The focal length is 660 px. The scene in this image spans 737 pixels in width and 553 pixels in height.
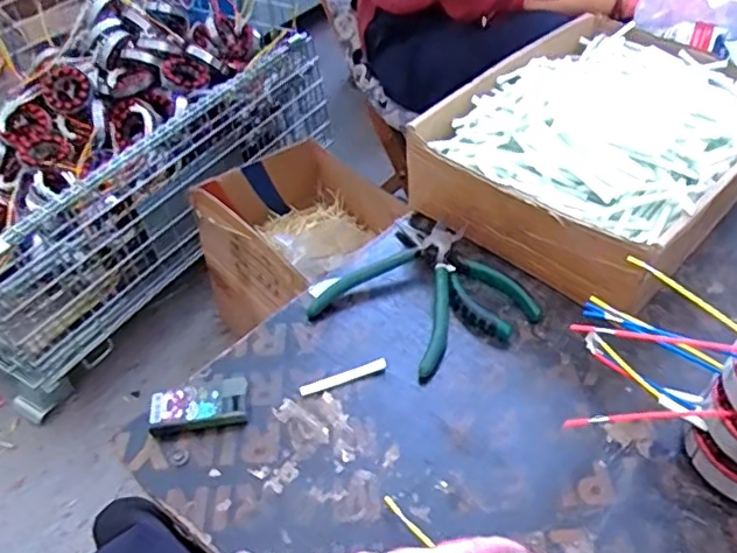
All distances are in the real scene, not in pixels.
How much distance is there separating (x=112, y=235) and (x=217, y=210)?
17.9 cm

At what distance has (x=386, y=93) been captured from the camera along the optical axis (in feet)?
3.71

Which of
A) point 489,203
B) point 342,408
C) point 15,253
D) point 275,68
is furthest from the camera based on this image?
point 275,68

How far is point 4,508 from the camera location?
108.2 cm

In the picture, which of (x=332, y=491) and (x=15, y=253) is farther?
(x=15, y=253)

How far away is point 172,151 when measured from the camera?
1159 millimetres

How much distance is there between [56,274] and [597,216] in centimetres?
86.3

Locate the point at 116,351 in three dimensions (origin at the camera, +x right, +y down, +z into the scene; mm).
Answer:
(-460, 138, 1232)

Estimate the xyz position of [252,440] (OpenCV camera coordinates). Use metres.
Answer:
(-0.081, 0.115, 0.464)

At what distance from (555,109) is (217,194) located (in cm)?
74.0

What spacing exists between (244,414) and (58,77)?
104.9cm

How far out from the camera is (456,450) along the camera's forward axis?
454 mm

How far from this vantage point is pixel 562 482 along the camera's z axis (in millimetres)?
431

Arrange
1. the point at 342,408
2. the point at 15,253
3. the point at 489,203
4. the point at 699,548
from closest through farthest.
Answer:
the point at 699,548 < the point at 342,408 < the point at 489,203 < the point at 15,253

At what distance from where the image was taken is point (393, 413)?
18.80 inches

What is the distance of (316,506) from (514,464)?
5.36 inches

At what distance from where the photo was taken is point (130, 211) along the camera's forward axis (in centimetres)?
112.9

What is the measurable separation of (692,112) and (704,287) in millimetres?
157

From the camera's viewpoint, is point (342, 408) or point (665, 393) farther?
point (342, 408)

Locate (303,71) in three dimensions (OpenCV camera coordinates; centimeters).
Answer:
(-12.9, -41.5, 135.2)

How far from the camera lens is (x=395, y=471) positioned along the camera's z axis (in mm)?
442

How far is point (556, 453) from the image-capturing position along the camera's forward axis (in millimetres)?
446

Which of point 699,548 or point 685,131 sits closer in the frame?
point 699,548
